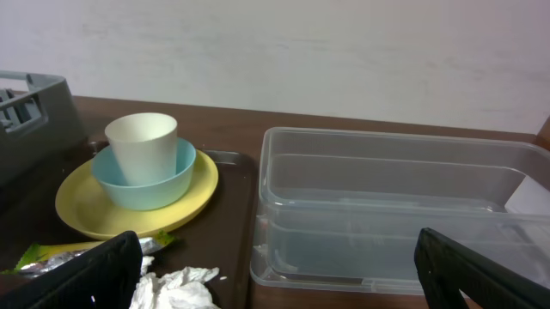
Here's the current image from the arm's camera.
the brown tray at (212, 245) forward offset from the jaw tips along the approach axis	15.2 cm
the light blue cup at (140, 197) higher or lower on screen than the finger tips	higher
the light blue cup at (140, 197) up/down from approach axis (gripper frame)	down by 9.9 cm
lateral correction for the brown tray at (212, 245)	left
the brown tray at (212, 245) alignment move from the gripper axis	left by 6.3 cm and down by 13.7 cm
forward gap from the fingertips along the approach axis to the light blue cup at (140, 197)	18.3 cm
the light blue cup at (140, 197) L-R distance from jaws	left by 14.6 cm
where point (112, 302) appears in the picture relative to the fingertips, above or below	below
